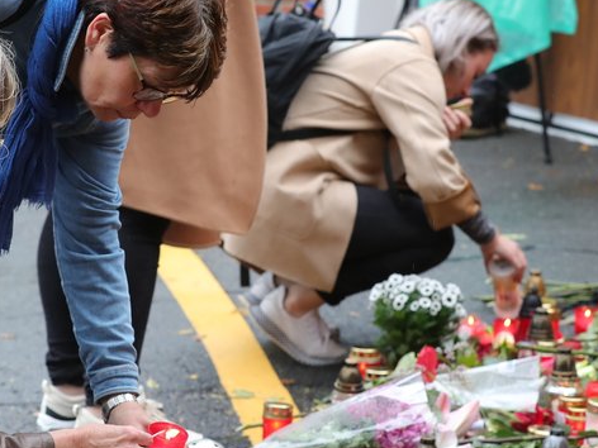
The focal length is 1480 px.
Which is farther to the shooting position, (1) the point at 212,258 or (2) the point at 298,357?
(1) the point at 212,258

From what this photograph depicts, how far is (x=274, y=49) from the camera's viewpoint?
14.6 ft

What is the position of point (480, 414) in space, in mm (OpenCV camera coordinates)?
(443, 466, 3660)

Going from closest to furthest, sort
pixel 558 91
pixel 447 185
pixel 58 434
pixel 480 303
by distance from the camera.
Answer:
pixel 58 434 < pixel 447 185 < pixel 480 303 < pixel 558 91

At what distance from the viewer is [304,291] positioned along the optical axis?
4.54m

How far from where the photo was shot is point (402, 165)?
457 centimetres

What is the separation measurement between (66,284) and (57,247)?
83mm

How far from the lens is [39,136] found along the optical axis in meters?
2.97

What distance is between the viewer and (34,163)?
9.86 ft

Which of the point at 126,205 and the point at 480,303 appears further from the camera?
the point at 480,303

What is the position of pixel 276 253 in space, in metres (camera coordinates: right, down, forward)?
(-0.07, 0.09, 4.43)

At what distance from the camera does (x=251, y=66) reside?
3.81 meters

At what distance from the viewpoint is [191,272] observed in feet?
18.5

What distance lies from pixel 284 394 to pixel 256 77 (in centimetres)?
101

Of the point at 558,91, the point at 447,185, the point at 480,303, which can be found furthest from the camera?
the point at 558,91

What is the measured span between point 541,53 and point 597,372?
4213 mm

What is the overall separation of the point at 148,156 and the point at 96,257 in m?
0.60

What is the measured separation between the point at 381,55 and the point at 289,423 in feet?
4.18

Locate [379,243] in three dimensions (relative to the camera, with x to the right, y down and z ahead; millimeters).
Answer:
(241, 59, 4487)

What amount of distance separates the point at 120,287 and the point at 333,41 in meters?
1.60

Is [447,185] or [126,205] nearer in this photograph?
[126,205]

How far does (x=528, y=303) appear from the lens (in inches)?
176

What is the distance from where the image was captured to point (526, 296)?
14.9 ft
